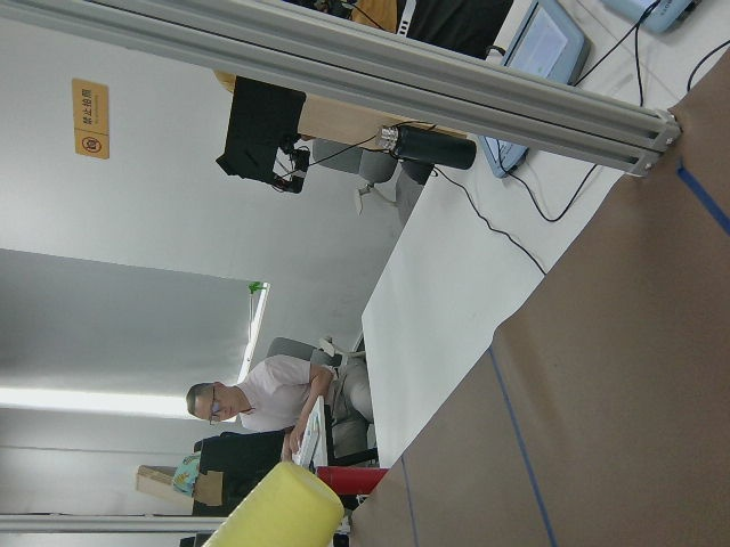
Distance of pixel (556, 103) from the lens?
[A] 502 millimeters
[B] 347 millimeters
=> A
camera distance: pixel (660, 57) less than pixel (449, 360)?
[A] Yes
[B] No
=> A
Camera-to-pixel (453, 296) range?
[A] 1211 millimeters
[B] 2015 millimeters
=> A
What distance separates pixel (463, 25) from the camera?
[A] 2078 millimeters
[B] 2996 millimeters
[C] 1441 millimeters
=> C
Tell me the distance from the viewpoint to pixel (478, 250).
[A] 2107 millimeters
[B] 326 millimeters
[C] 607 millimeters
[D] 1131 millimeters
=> D
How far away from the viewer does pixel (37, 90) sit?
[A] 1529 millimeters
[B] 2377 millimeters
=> B
